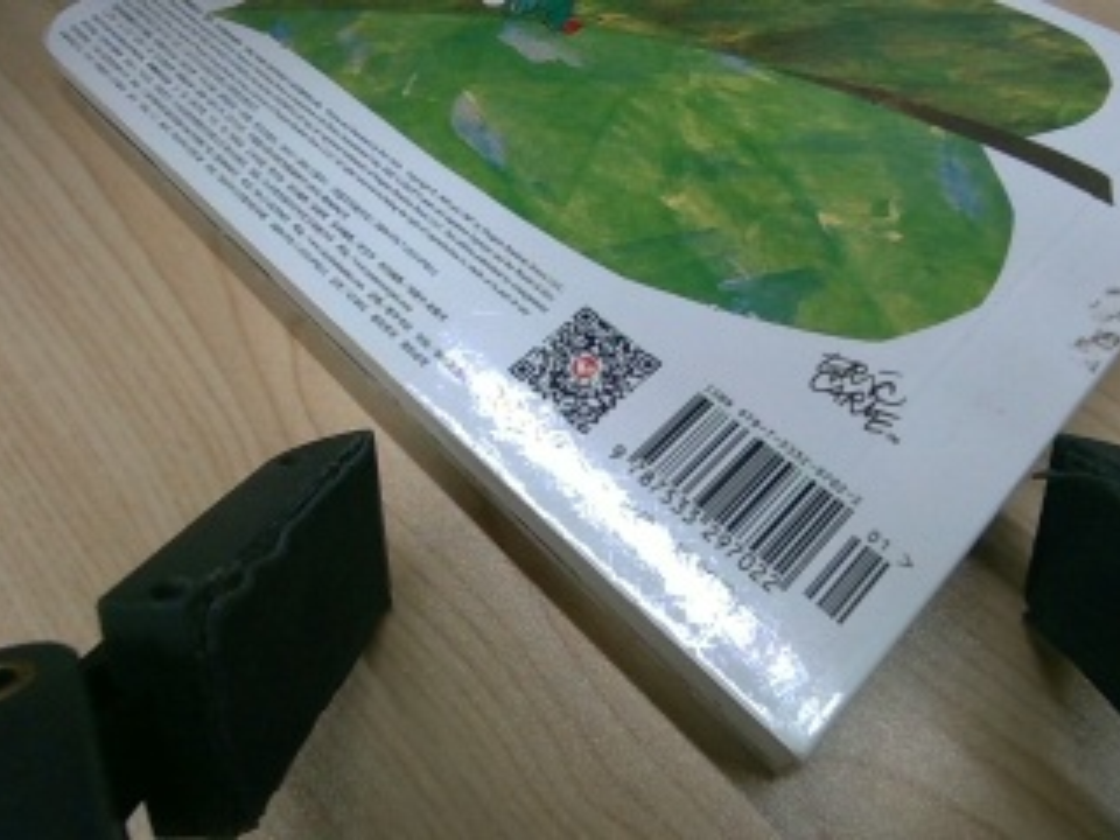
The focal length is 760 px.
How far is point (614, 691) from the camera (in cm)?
9.4
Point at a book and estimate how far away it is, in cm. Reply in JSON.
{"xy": [740, 253], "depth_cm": 10.8}
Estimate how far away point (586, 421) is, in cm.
9.7
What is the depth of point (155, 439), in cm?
11.1
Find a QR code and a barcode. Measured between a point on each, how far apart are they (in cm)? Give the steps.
QR code: pixel (586, 365), depth ≈ 10.1 cm
Barcode: pixel (705, 456), depth ≈ 9.4 cm
Offset in the image plane ≈ 1.9 cm
Depth offset = 10.1 − 9.4 = 0.7 cm
Straight-line distance = √(offset in the image plane² + depth offset²) = √(1.9² + 0.7²) = 2.0 cm
